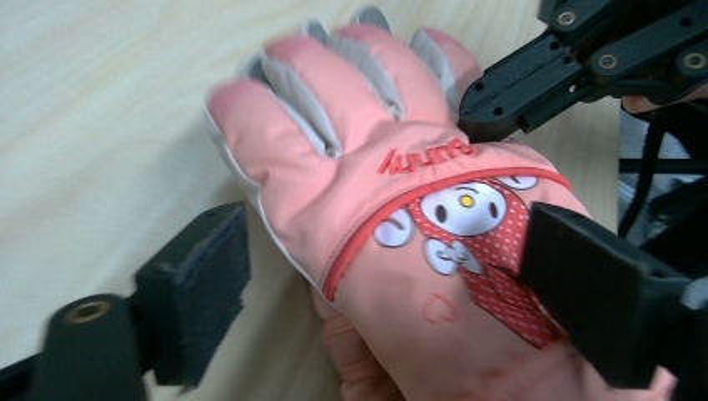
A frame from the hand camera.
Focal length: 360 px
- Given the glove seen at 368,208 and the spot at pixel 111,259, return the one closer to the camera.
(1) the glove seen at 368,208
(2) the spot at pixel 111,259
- 1
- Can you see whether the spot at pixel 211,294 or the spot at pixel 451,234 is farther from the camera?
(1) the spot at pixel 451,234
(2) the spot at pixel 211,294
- 1
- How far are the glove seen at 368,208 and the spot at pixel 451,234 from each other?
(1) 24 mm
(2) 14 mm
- 1
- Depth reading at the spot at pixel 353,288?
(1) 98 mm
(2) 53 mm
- 1
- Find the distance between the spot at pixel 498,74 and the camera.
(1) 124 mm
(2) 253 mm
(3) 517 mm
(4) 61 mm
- 1
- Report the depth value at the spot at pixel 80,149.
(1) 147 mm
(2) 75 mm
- 1
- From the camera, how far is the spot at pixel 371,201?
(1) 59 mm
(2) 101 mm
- 2
